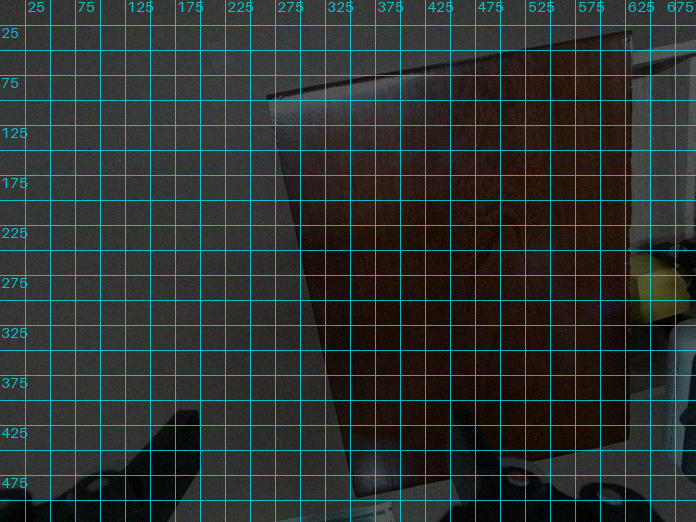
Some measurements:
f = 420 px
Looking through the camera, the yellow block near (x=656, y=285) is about 39.0 cm away.
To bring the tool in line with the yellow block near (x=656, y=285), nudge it right.
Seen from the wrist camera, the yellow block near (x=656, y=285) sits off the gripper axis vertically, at 2.4 cm up.
